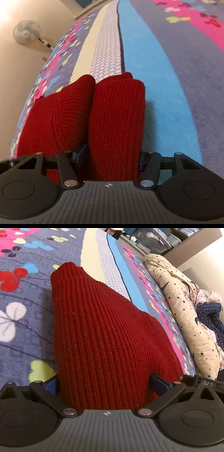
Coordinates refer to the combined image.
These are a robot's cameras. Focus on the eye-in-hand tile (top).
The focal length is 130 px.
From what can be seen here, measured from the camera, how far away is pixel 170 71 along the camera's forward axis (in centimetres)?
20.5

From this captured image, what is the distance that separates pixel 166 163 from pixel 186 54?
0.22 m

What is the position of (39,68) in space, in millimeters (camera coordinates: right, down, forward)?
(-1129, -688, 1712)

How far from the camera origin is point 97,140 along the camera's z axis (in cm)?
13.0

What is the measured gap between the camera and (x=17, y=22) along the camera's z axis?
1.32 metres

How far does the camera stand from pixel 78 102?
155 millimetres

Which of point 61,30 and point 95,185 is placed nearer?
point 95,185

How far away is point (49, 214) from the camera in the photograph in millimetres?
33

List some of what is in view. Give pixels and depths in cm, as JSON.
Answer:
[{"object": "garment", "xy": [117, 120], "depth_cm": 13.0}, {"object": "fan", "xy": [27, 32], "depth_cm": 128.6}]

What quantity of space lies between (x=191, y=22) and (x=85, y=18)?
120.0 centimetres

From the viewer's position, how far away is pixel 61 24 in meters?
1.55

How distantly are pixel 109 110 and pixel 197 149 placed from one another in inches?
4.60

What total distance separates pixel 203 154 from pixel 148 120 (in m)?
0.09

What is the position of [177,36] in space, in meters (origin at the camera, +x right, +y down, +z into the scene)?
(0.157, -0.180, 0.240)

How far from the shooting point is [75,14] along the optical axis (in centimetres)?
152.7

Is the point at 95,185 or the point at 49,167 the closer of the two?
the point at 95,185

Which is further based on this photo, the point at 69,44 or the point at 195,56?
the point at 69,44

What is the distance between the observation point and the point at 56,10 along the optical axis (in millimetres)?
1347
